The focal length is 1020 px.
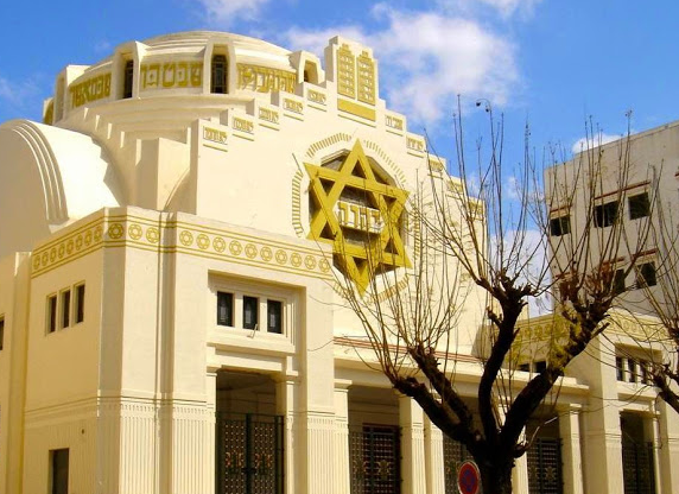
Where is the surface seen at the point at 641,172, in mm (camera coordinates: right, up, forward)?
(12064, 2963, 40733)

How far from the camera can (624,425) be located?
31.0m

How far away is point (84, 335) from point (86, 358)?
47 cm

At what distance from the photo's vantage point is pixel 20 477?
20116 millimetres

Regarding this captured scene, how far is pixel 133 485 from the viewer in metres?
17.7

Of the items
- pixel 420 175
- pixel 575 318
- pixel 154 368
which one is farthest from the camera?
pixel 420 175

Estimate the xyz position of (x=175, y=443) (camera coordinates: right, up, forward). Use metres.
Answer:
(-2.94, -3.52, 18.27)

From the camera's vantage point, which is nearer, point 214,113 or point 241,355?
point 241,355

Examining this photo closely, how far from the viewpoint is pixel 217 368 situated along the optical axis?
19.6 m

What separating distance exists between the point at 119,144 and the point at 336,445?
10.5 metres

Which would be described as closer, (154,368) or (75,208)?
(154,368)

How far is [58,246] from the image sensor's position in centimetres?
2037

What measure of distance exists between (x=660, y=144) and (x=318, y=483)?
2578cm

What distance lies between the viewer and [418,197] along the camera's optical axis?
1066 inches

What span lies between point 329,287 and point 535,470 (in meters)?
8.23

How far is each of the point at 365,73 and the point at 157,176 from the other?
6.85 m

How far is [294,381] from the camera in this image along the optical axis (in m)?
20.7

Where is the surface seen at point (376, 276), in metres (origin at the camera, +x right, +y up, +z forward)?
(0.94, -0.73, 25.72)

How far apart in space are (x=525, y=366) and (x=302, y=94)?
10.1m

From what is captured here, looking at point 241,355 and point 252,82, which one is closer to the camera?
point 241,355

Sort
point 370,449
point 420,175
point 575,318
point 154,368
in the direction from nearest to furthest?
1. point 575,318
2. point 154,368
3. point 370,449
4. point 420,175

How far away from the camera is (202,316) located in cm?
1937

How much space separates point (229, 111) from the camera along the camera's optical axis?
24.4 metres
